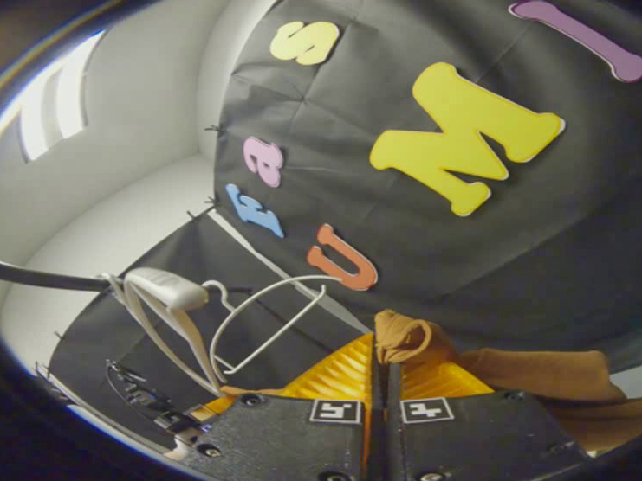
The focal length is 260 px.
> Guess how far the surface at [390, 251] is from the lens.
74.5 centimetres from the camera.
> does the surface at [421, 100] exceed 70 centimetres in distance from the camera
no
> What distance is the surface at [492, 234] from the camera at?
The camera is 52.3 centimetres from the surface at [492, 234].
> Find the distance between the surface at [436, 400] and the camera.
Looks like 6.1 centimetres.
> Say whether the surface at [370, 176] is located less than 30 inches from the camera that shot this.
yes
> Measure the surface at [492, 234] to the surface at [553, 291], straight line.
28.6 centimetres
